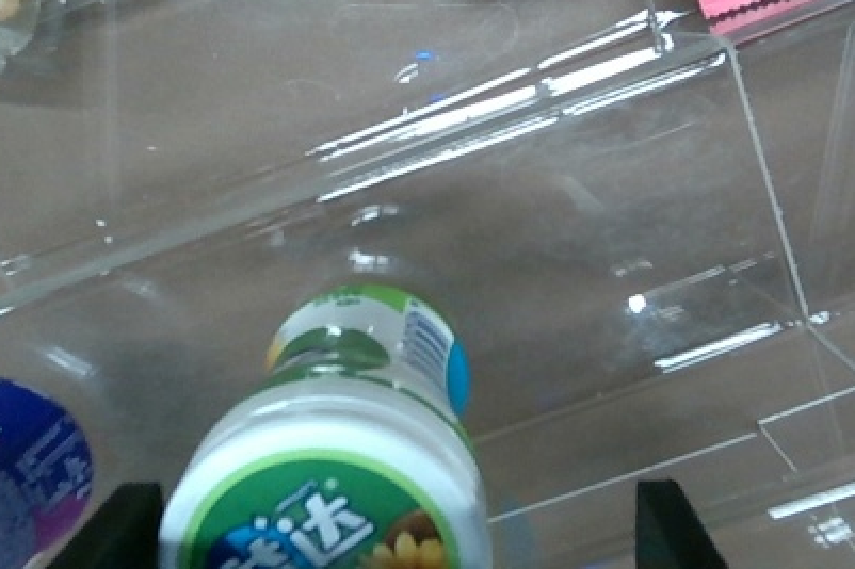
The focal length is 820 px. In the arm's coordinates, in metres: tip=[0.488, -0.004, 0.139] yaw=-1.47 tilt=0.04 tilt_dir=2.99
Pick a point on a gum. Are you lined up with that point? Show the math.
Gum: at (327, 553)
Where the gripper would land: (407, 492)
Offset right in the image ~ -0.012 m
Offset up in the image ~ 0.001 m
Image right, in the arm's axes = (cos(yaw), sin(yaw)) = (cos(-1.47), sin(-1.47)) = (0.101, -0.995)
Image up, in the arm's axes = (-sin(yaw), cos(yaw)) = (0.995, 0.101)
Move = offset right * image right + offset up * image up = -0.012 * (0.101, -0.995) + 0.001 * (0.995, 0.101) = (0.000, 0.012) m
Goal = tip + move = (0.488, -0.004) + (0.000, 0.012) = (0.488, 0.008) m
Length of the move = sqrt(0.000**2 + 0.012**2) = 0.012 m
Lined up (within 0.02 m)? 0.012 < 0.02, so yes
